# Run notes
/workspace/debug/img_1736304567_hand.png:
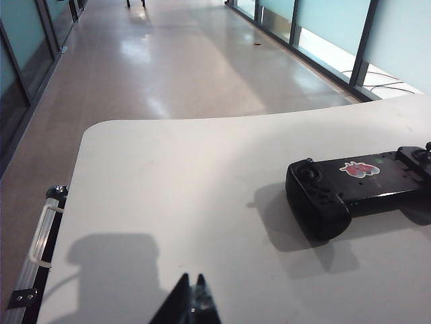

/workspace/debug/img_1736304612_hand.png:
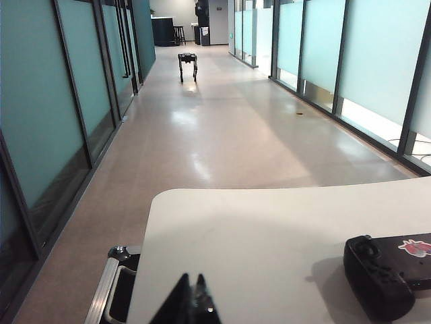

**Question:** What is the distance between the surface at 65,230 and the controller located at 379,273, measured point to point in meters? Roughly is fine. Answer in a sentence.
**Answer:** The surface at 65,230 and the controller located at 379,273 sit about 1.7 m from each other.

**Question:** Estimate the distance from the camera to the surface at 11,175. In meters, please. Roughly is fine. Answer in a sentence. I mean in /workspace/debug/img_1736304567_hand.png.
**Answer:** The camera is separated from the surface at 11,175 by 1.6 m.

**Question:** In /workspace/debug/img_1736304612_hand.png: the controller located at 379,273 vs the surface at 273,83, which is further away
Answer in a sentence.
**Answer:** Between the controller located at 379,273 and the surface at 273,83, the object deeper in the scene is the surface at 273,83.

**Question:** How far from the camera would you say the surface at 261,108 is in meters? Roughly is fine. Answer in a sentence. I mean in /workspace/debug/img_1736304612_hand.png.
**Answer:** From where the picture was taken, the surface at 261,108 is about 3.9 m away.

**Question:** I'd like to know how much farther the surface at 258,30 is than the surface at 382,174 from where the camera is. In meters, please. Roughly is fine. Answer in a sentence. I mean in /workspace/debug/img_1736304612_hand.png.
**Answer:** Seen from the camera, the surface at 258,30 lies further off than the surface at 382,174 by about 3.7 m.

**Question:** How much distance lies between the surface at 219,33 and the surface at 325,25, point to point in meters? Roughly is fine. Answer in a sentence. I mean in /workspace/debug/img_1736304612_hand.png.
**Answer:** Measured point to point, the surface at 219,33 and the surface at 325,25 are 4.1 m apart.

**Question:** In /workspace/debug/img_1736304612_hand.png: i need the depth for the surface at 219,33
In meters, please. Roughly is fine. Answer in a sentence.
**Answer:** The image puts the surface at 219,33 at a depth of 7.0 m.

